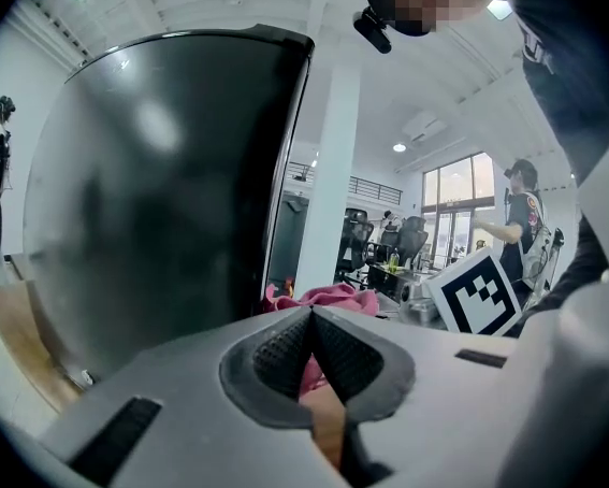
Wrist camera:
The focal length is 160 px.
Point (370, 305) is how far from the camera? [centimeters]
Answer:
Looks like 15.0 cm.
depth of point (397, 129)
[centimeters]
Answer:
Roughly 428.1 cm.
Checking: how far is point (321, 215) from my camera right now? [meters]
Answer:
About 0.967 m.
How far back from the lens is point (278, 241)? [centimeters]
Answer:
That's 140.6 cm.
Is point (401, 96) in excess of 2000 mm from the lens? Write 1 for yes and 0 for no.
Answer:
1
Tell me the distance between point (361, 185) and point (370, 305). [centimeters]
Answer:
Looks like 691.3 cm.
